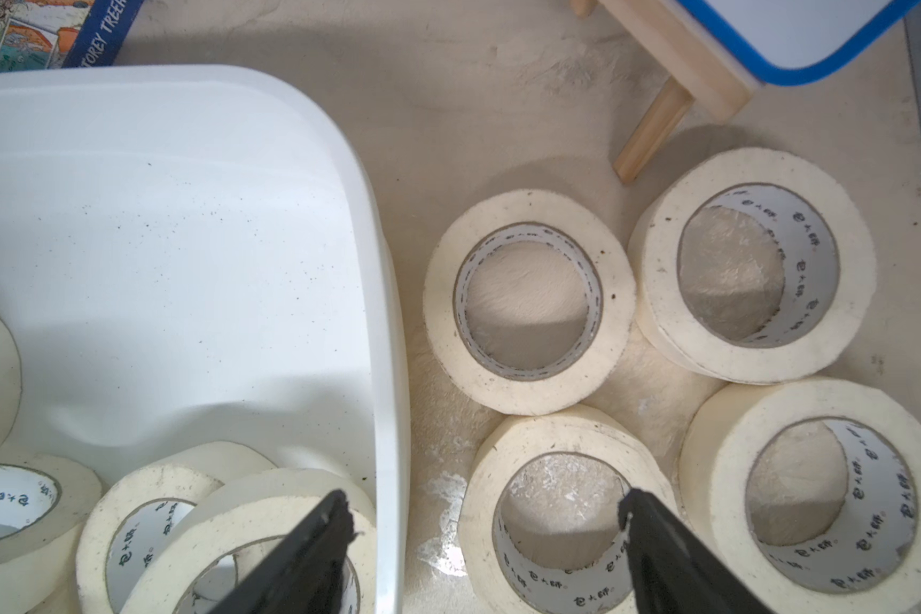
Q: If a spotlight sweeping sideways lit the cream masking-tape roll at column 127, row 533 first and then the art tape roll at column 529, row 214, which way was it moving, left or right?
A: right
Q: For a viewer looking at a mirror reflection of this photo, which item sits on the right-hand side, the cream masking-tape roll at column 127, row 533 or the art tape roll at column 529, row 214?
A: the cream masking-tape roll
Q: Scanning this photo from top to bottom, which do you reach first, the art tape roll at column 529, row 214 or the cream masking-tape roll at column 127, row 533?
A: the art tape roll
